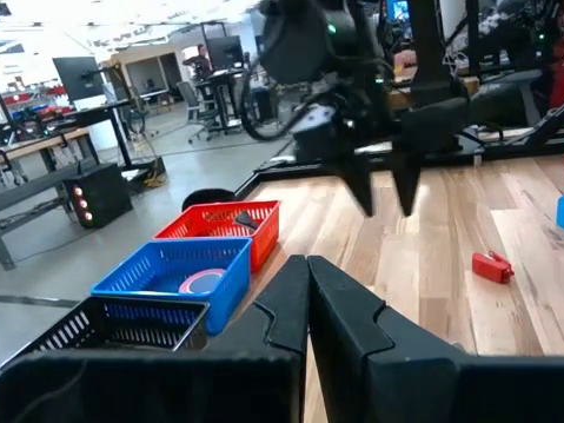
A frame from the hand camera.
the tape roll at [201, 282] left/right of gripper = left
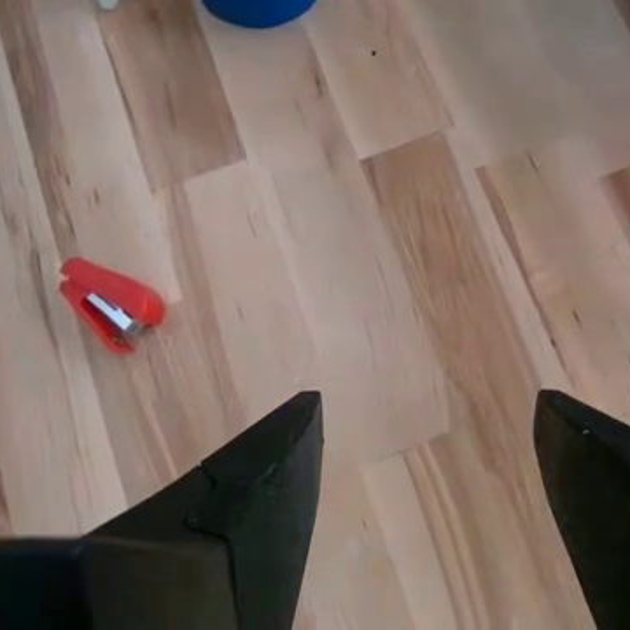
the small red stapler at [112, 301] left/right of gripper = left
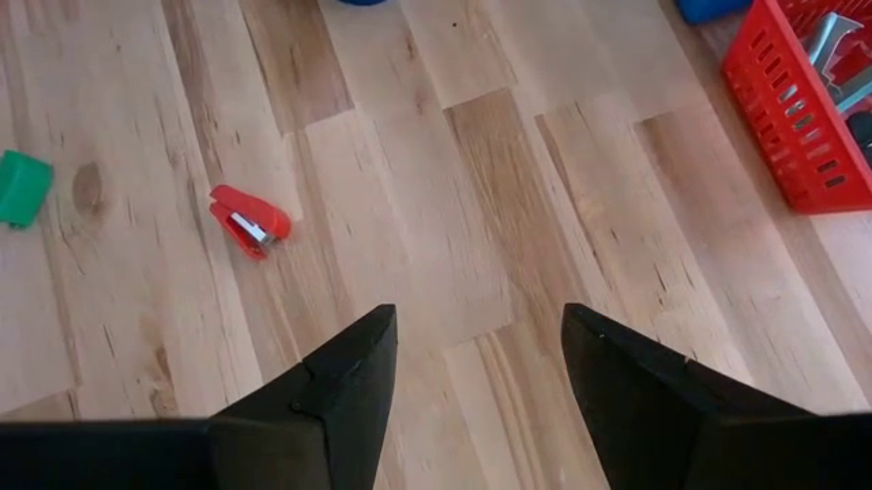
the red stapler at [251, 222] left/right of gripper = left
